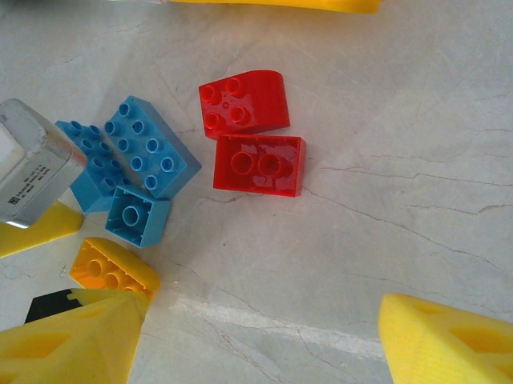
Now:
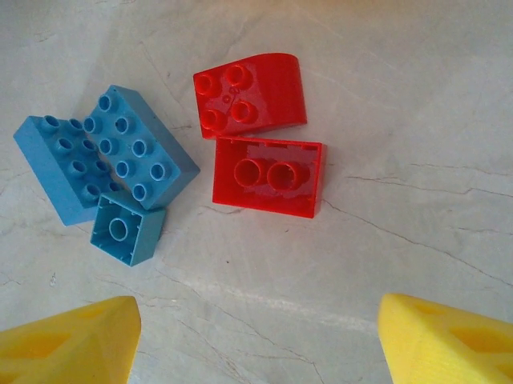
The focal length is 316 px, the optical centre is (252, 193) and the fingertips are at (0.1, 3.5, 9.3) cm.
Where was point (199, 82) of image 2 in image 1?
[204, 91]
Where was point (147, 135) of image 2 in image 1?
[159, 135]
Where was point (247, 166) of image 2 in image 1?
[242, 157]
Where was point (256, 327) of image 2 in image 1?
[248, 301]
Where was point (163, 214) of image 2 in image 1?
[169, 204]
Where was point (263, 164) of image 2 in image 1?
[254, 156]
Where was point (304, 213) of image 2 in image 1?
[289, 193]
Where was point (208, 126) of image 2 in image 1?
[211, 126]
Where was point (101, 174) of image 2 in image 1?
[115, 171]
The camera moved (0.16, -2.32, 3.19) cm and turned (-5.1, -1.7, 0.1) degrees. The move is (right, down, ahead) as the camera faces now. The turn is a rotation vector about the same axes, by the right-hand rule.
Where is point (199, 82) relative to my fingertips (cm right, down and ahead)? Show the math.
Match in image 1: (204, 91)
Lens distortion: small
With the camera's turn undone = (204, 91) rotated by (5.1, 1.7, -0.1) degrees = (212, 60)
Disparity in y = 60 − 82 = -22 px
Pixels from centre = 60 − 193 = -133 px
Depth = (focal length × move down − pixels from centre × move ahead) / disparity = (316 × (-2.32) − (-133) × 3.19) / (-22) = (-733.12 − (-424.27)) / (-22) = -308.85 / (-22) = 14.0 cm
Right of the camera = (x − centre x) × depth / focal length = (199 − 252) × 14.0 / 316 = -2.3 cm
Down from the camera = (y − centre y) × depth / focal length = (82 − 193) × 14.0 / 316 = -4.9 cm
From the fingertips = (right, down, depth) − fingertips = (-2.3, -4.9, 14.0) − (0.1, 3.5, 9.3) = (-2.4, -8.4, 4.7) cm
Between the fingers? no
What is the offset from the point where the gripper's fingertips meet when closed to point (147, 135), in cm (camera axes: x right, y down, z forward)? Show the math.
Match in image 1: (159, 135)
Lens distortion: small
With the camera's turn undone = (159, 135) rotated by (5.1, 1.7, -0.1) degrees = (167, 106)
Disparity in y = 106 − 135 = -29 px
Pixels from centre = 106 − 193 = -87 px
Depth = (focal length × move down − pixels from centre × move ahead) / disparity = (316 × (-2.32) − (-87) × 3.19) / (-29) = (-733.12 − (-277.53)) / (-29) = -455.59 / (-29) = 15.7 cm
Right of the camera = (x − centre x) × depth / focal length = (147 − 252) × 15.7 / 316 = -5.2 cm
Down from the camera = (y − centre y) × depth / focal length = (135 − 193) × 15.7 / 316 = -2.9 cm
From the fingertips = (right, down, depth) − fingertips = (-5.2, -2.9, 15.7) − (0.1, 3.5, 9.3) = (-5.3, -6.4, 6.4) cm
Between the fingers? no
